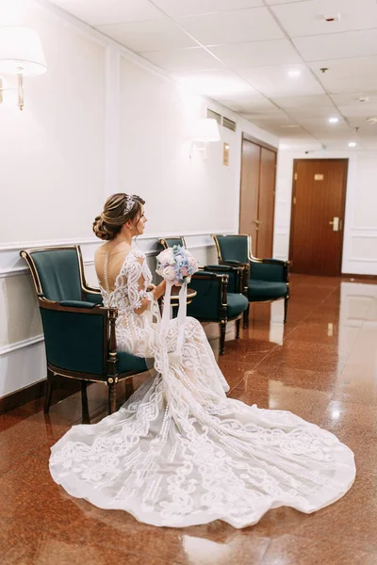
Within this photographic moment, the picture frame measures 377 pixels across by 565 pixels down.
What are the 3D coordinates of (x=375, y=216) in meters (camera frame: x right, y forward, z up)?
(3.83, 11.11, 1.36)

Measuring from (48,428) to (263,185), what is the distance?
6.32 m

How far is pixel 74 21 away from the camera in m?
3.88

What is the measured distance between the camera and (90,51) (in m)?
4.11

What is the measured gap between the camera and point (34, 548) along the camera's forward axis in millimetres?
2080

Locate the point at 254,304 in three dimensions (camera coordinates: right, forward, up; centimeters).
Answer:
(94, 782, -32)

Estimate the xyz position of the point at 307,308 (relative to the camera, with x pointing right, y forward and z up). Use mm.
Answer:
(1656, 7535, -360)

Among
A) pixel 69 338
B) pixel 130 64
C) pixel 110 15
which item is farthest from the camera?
pixel 130 64

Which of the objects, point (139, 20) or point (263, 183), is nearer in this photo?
point (139, 20)

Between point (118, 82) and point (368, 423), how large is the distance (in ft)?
10.6

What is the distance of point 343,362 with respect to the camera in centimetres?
487

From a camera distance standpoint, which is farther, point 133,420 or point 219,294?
point 219,294

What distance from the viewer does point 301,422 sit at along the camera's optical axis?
325cm

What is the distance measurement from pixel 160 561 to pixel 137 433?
0.94 m

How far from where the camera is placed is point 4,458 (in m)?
2.85

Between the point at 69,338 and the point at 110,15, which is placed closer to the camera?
the point at 69,338

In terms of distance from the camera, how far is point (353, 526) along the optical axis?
7.44 feet

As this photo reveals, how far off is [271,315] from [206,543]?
16.3ft

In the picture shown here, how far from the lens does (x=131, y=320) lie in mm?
3236

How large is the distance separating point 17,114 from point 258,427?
242 cm

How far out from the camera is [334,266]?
1148 centimetres

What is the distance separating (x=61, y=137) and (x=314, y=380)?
2649 millimetres

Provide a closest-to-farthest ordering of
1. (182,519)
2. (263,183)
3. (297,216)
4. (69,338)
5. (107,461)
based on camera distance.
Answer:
(182,519), (107,461), (69,338), (263,183), (297,216)
